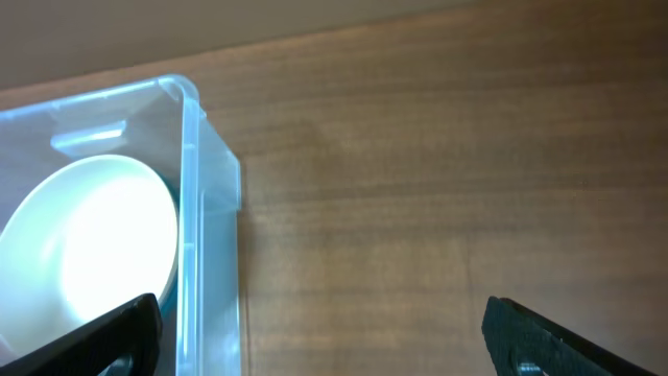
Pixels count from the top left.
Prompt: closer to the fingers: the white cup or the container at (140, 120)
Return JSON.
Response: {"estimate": "container"}

